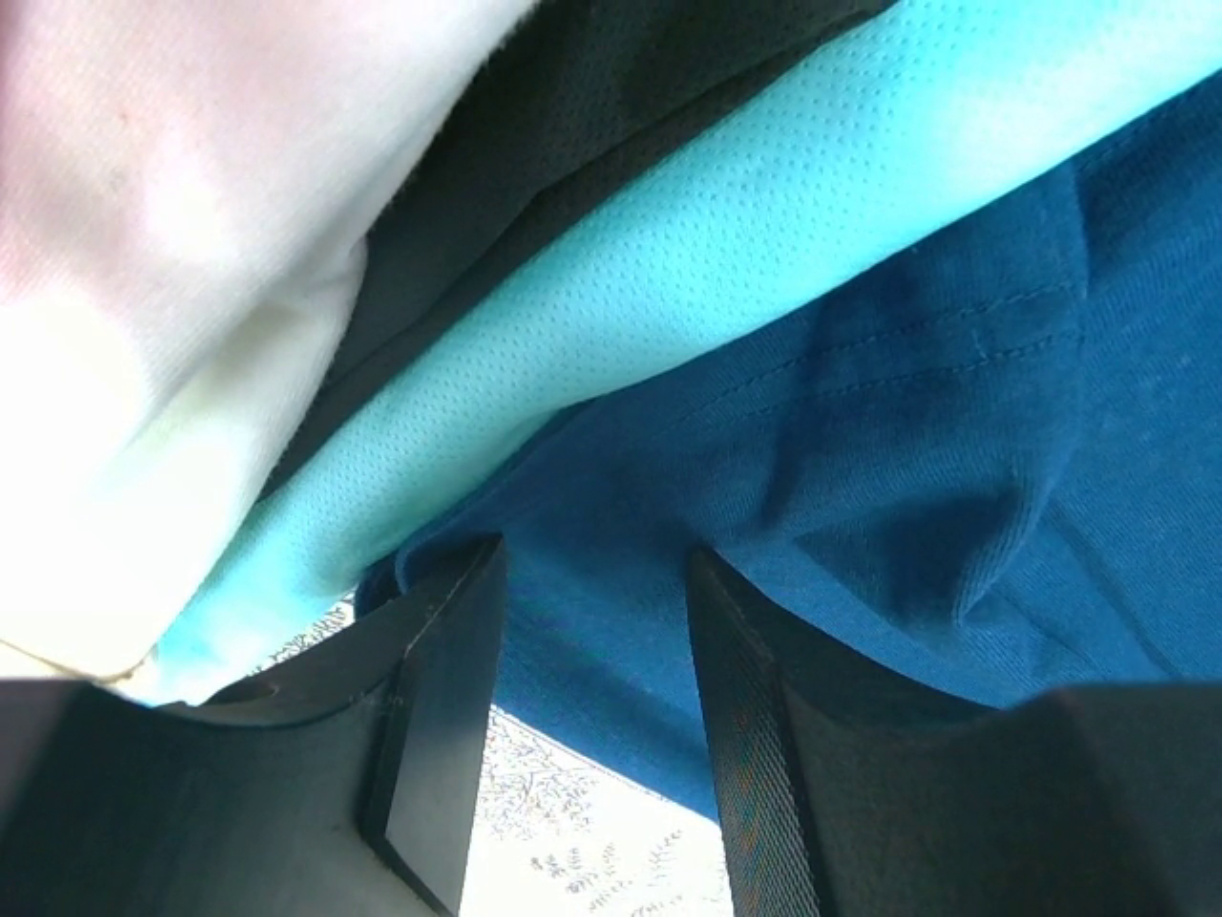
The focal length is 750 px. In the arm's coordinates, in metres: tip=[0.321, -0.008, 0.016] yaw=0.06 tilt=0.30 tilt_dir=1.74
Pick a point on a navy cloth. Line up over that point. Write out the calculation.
Navy cloth: at (961, 459)
Spot straight below the gripper: (589, 556)
Error right in the image ≈ 0.061 m
Error up in the image ≈ 0.032 m
Image right, in the arm's axes = (cos(yaw), sin(yaw)) = (cos(0.06), sin(0.06)) = (0.998, 0.060)
Image up, in the arm's axes = (-sin(yaw), cos(yaw)) = (-0.060, 0.998)
Move = error right · image right + error up · image up = 0.061 · (0.998, 0.060) + 0.032 · (-0.060, 0.998) = (0.059, 0.036) m
New position = tip + move = (0.321, -0.008) + (0.059, 0.036) = (0.380, 0.028) m
Distance to move = √(0.059² + 0.036²) = 0.069 m
Lined up already (within 0.02 m)? 0.069 ≥ 0.02, so no
